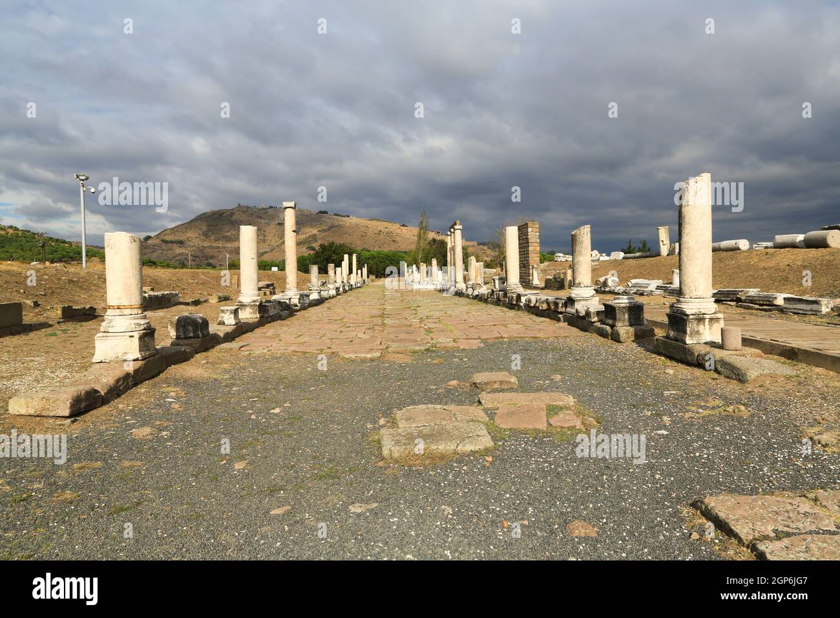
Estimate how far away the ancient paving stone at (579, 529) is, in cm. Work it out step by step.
Opposite edges: (566, 529), (597, 529)
Actual span ≈ 15.3 cm
Span in pixels = 597 - 566 = 31 px
Focal length ≈ 450 px
Distance from the camera = focal length × actual span / span in pixels = 450 × 15.3 / 31 = 222.1 cm
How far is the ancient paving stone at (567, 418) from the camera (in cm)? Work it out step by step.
Opposite edges: (548, 420), (581, 420)
Actual span ≈ 27.4 cm
Span in pixels = 581 - 548 = 33 px
Distance from the camera = focal length × actual span / span in pixels = 450 × 27.4 / 33 = 373.6 cm
